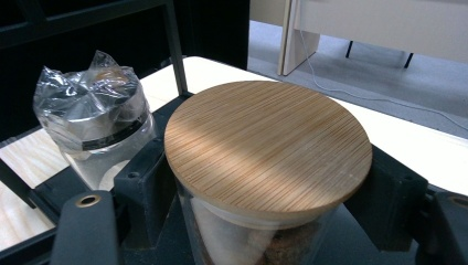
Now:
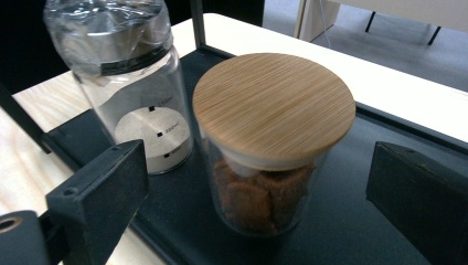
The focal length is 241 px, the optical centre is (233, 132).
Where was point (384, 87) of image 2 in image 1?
hidden
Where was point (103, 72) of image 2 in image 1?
[84, 148]
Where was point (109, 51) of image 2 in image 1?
[89, 132]
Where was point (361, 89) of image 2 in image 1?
hidden
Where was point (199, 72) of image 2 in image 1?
hidden
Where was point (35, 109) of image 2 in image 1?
[23, 162]
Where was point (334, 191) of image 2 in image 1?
hidden
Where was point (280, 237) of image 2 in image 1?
out of view
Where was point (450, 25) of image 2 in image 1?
[420, 52]
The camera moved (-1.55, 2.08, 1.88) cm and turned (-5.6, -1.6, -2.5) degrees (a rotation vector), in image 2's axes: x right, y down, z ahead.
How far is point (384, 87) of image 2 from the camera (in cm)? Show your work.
In image 1: hidden, so can't triangulate
Estimated depth ≈ 27.1 cm
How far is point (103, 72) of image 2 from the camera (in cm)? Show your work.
In image 1: (84, 148)
Lens distortion: small
Corrected for the turn = (84, 148) rotated by (5.6, 1.6, 2.5) degrees = (93, 118)
Shift in y = 118 − 72 = 46 px
Pixels from centre = 118 − 132 = -14 px
Depth = (focal length × move down − pixels from centre × move ahead) / shift = (241 × 2.08 − (-14) × 1.88) / 46 = (501.28 − (-26.32)) / 46 = 527.6 / 46 = 11.5 cm
